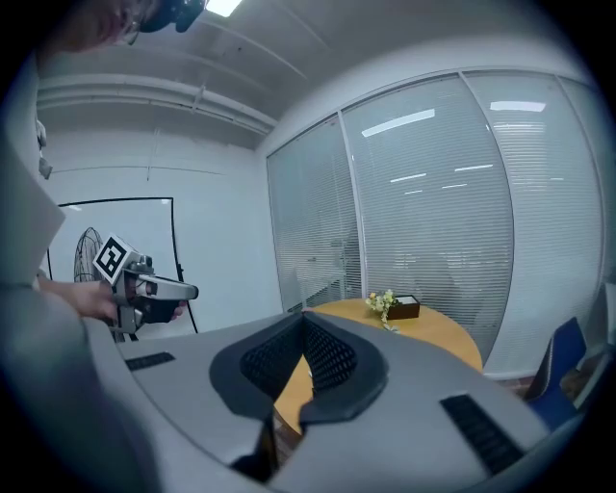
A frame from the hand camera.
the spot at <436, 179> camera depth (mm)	736
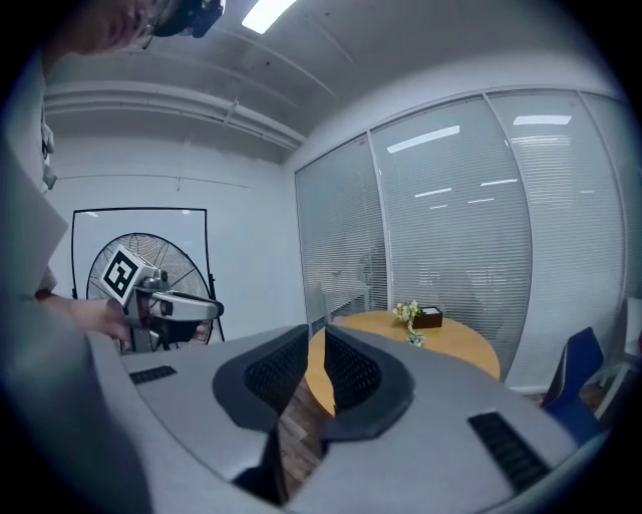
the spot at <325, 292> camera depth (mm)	1768
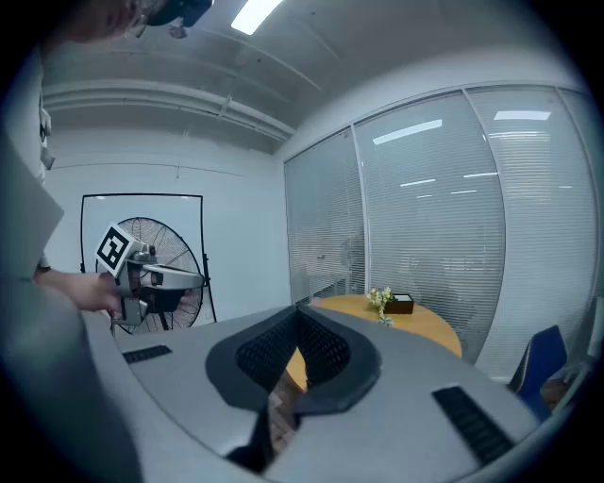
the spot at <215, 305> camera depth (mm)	1508
